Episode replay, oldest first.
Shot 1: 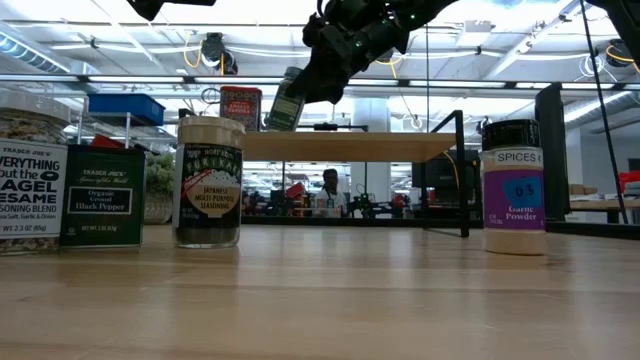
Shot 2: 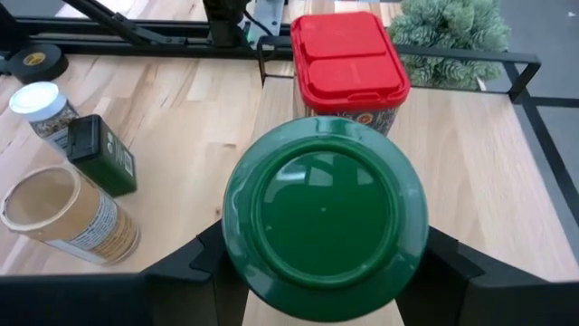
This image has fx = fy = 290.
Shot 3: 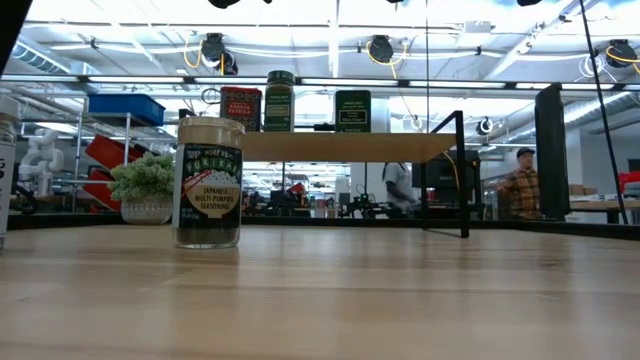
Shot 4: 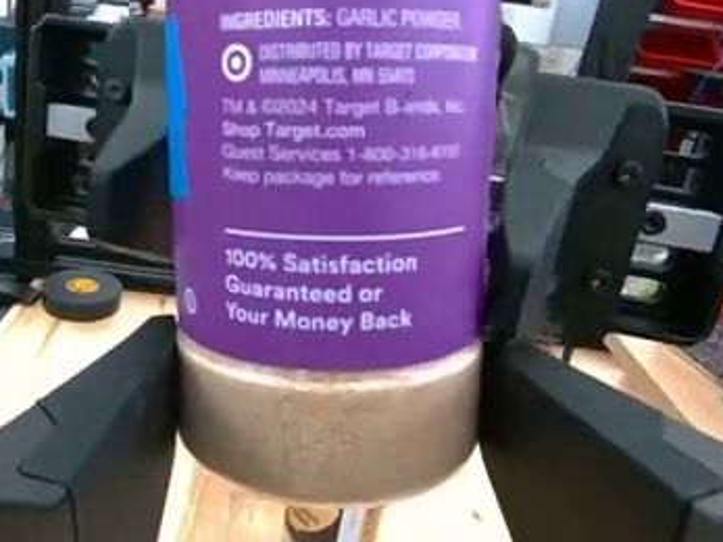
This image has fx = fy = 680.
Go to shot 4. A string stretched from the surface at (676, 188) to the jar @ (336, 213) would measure 12.8 cm.
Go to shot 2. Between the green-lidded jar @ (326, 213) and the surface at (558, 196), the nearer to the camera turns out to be the green-lidded jar @ (326, 213).
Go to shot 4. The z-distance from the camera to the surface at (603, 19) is 420.6 cm.
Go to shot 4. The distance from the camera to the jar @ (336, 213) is 8.2 cm.
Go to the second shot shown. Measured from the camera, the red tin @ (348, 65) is 13.0 cm away.
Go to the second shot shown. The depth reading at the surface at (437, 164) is 19.9 cm.
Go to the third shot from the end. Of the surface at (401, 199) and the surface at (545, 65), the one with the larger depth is the surface at (545, 65).
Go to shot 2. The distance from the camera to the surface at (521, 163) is 19.9 cm.
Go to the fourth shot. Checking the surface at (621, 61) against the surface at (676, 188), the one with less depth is the surface at (676, 188).
